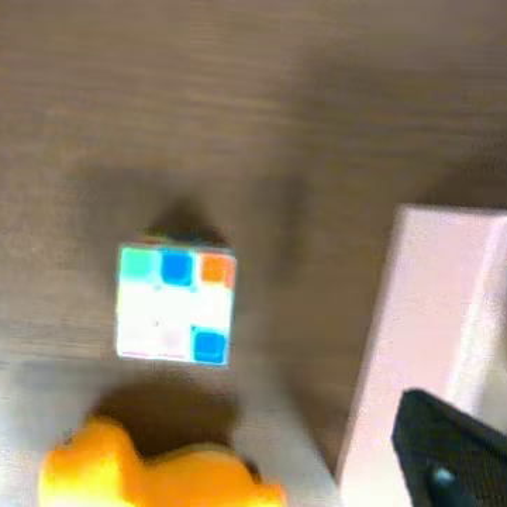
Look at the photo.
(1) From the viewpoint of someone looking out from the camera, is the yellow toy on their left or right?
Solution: left
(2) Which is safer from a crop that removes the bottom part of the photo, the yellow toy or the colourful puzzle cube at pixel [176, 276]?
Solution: the colourful puzzle cube
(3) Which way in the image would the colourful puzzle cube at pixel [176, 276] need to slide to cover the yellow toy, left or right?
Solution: left
